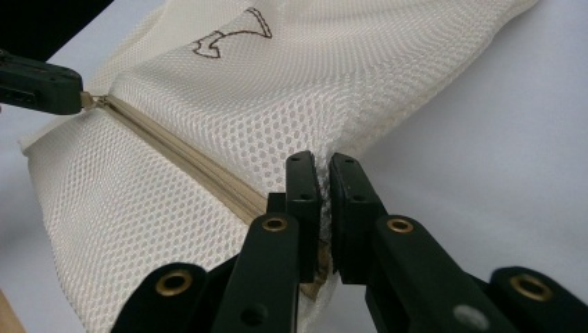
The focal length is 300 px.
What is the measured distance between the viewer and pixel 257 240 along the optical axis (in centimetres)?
6.6

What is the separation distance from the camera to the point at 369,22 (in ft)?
0.778

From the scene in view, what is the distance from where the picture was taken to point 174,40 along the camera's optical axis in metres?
0.334

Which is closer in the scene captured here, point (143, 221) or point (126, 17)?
point (143, 221)

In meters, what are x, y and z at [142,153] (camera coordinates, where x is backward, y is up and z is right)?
(-0.180, 0.008, -0.091)

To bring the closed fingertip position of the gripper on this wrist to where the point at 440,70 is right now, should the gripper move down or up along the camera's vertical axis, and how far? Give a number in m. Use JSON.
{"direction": "up", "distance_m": 0.055}

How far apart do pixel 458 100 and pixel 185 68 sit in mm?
203

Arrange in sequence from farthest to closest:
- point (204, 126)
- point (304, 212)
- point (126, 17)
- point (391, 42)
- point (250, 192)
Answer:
point (126, 17)
point (391, 42)
point (204, 126)
point (250, 192)
point (304, 212)

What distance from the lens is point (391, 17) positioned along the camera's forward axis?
22.9 cm

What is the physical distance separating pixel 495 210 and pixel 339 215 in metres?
0.114

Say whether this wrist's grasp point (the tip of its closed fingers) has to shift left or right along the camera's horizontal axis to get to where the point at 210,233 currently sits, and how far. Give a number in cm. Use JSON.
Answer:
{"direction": "left", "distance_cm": 4.3}

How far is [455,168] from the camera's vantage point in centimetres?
16.8

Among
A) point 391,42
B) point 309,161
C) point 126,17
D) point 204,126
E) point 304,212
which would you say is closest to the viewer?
point 304,212

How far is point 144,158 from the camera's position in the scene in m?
0.176

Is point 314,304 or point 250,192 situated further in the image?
point 250,192

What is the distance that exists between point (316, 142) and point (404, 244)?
0.065 meters

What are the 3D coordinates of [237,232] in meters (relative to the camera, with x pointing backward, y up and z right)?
(-0.120, -0.026, -0.022)

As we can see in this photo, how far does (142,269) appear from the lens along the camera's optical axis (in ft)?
0.419

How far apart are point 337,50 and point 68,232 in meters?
0.217

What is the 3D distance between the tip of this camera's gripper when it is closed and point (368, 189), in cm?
3.4

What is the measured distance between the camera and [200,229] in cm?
12.8

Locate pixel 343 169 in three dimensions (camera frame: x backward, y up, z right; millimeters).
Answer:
(-92, -1, 15)

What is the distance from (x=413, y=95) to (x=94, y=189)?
0.186 meters

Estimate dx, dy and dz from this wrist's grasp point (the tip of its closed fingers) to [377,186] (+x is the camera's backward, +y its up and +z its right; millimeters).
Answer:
(-65, -5, 41)

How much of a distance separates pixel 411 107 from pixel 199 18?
0.933 ft

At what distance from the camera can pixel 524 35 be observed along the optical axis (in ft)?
0.649
